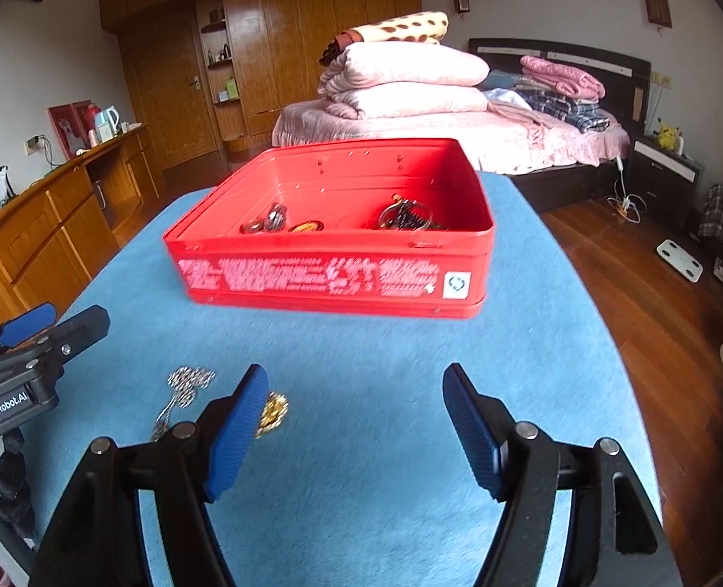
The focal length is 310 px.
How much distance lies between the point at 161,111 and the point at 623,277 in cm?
434.8

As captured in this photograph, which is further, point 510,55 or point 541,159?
point 510,55

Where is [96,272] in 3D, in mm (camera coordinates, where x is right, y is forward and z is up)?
(-1040, 888, 81)

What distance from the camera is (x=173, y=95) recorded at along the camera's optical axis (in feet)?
8.443

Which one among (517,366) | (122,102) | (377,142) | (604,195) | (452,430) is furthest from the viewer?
(122,102)

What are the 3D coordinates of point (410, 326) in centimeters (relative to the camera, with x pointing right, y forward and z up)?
(3.3, 20.4, -2.2)

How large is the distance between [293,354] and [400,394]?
75mm

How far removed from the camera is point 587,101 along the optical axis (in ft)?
3.408

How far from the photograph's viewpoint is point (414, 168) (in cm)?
35.5

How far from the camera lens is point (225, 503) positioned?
12.1 centimetres

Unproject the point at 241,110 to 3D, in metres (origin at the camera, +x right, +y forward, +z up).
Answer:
(-1.295, 2.756, 1.990)

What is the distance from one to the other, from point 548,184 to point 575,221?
0.251 metres

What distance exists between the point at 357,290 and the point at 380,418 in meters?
0.083

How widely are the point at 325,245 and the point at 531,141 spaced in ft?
4.136

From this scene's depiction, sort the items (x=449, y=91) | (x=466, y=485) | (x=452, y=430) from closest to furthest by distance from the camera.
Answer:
1. (x=466, y=485)
2. (x=452, y=430)
3. (x=449, y=91)

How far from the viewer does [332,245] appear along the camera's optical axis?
0.181 meters

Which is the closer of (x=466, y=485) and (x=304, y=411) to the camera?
(x=466, y=485)

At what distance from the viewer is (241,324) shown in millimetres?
222

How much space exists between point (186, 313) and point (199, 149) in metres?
3.828

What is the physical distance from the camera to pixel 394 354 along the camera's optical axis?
189 millimetres

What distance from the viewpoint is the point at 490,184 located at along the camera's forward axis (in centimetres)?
37.5

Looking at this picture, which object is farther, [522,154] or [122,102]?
[122,102]

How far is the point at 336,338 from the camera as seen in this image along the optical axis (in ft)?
0.665
